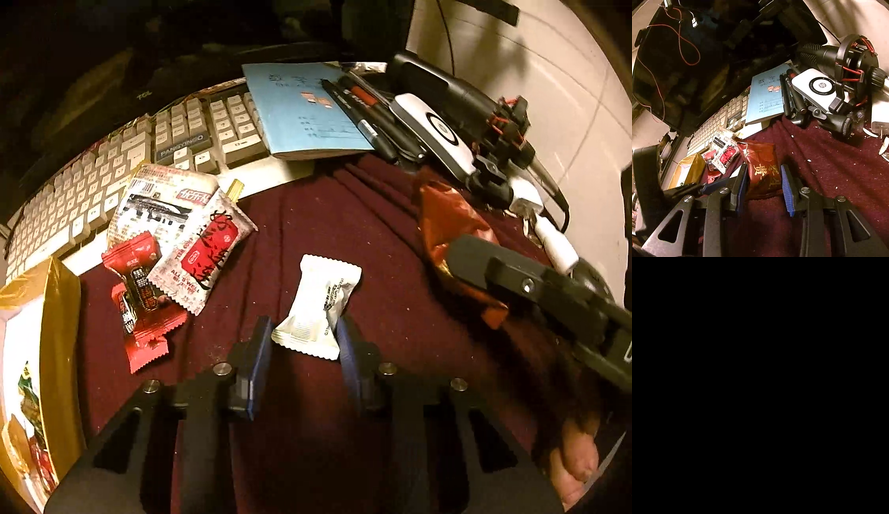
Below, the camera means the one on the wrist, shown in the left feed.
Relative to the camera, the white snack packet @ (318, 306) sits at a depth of 13.1 centimeters.
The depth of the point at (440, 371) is 11.0 centimeters.
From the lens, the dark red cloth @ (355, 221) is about 16.3 centimeters away.
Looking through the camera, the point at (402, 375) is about 7.3 centimeters away.
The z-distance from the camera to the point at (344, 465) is 9.0 centimeters.
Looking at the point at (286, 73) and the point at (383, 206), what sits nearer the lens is the point at (383, 206).
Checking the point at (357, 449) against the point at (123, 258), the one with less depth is the point at (357, 449).
